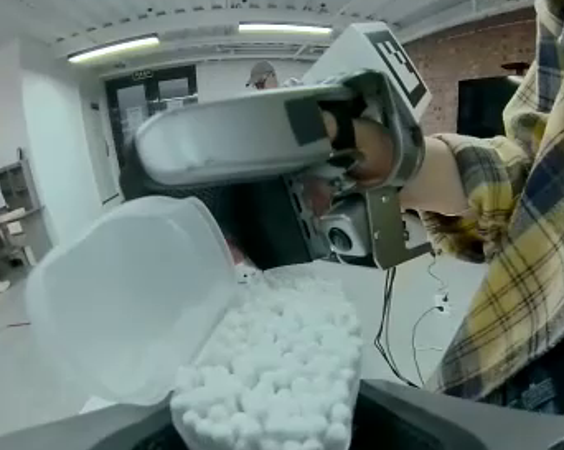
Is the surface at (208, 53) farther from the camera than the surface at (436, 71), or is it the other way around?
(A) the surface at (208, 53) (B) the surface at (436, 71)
(A) the surface at (208, 53)
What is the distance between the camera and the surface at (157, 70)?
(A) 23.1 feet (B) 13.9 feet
(B) 13.9 feet
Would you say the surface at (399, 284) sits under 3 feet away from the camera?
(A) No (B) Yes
(A) No
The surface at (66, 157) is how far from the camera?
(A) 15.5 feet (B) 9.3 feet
(B) 9.3 feet
